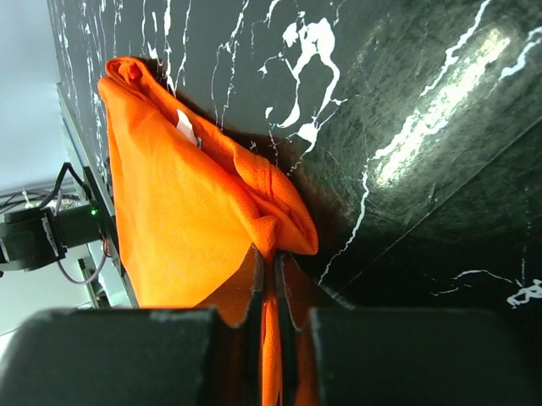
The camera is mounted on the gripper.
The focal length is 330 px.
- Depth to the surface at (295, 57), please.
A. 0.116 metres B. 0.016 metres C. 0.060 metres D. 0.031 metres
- A
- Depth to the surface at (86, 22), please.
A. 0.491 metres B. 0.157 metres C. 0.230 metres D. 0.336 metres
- D
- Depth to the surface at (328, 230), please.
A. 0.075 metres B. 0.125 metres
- B
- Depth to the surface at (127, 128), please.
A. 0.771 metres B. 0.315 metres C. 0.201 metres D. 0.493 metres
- C
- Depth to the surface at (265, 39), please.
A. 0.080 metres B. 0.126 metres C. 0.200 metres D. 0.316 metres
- B
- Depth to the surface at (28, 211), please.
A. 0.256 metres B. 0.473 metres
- B
